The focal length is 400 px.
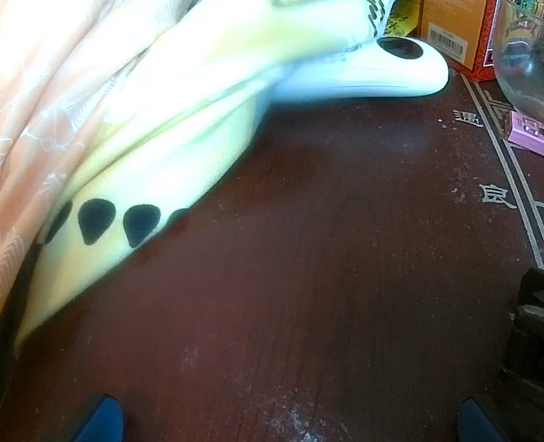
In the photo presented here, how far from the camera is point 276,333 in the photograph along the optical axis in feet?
0.477

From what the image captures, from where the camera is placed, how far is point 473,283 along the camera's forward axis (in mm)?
156

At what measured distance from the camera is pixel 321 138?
23.3cm

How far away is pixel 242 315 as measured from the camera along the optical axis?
0.151m

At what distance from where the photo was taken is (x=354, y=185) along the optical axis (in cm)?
20.2

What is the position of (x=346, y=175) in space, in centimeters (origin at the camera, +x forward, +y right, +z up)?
(20.8, 3.9, 2.5)

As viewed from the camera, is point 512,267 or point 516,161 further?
point 516,161

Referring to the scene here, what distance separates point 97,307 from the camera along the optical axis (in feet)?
0.516

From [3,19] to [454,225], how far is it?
0.273 metres

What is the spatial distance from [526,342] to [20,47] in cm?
26.2

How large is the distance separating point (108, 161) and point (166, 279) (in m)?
0.064

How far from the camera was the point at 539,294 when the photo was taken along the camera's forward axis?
0.407 feet

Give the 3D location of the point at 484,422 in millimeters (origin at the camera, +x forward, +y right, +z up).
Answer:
(87, 58, -53)

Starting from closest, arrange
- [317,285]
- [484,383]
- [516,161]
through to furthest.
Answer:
[484,383], [317,285], [516,161]

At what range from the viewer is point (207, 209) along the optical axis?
7.64 inches

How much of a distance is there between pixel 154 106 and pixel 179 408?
0.455 feet

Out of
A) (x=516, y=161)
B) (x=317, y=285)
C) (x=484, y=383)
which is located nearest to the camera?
(x=484, y=383)

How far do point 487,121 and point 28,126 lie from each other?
28.8 cm

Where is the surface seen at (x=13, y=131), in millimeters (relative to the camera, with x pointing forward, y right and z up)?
(165, -128, 49)

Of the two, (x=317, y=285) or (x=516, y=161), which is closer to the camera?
(x=317, y=285)

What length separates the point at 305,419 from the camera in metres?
0.121

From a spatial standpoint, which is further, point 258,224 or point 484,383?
point 258,224
